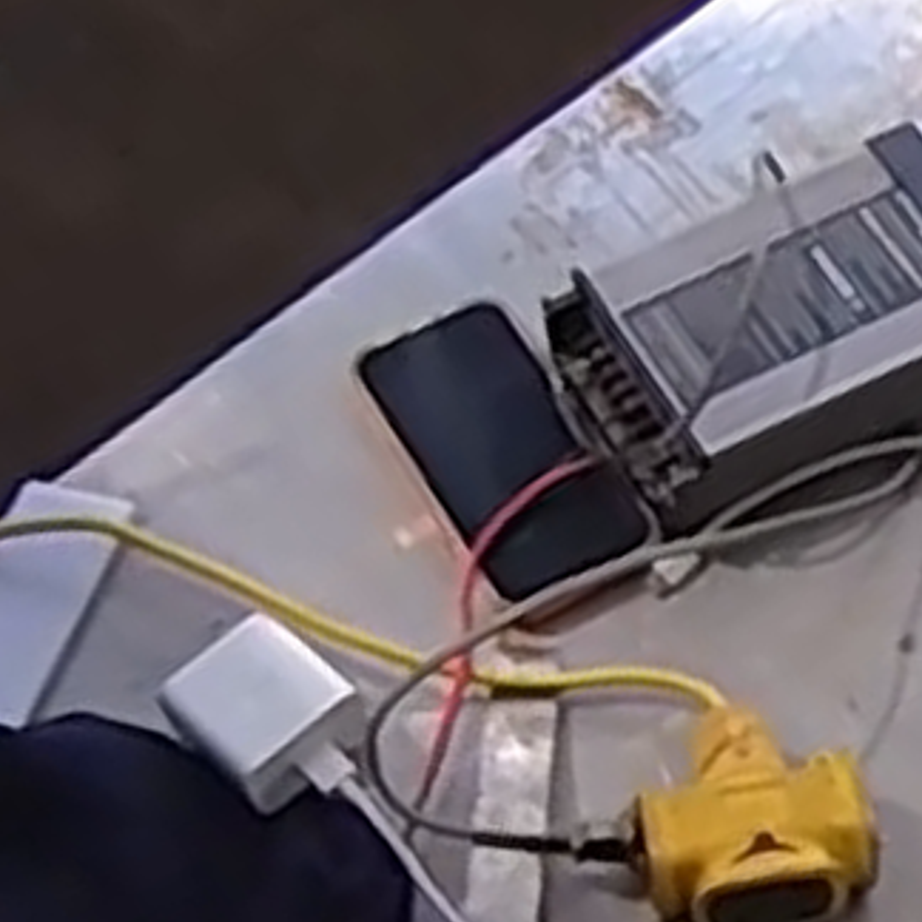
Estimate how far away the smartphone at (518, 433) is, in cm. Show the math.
Edge pixels: (423, 326), (586, 571)
Actual size parallel to the image plane ≈ 11.9 cm
Size in the image = √((586 − 423)² + (571 − 326)²) = 294 px
Focal length ≈ 2100 px
Distance from the camera = focal length × actual size / size in the image = 2100 × 11.9 / 294 = 85.0 cm
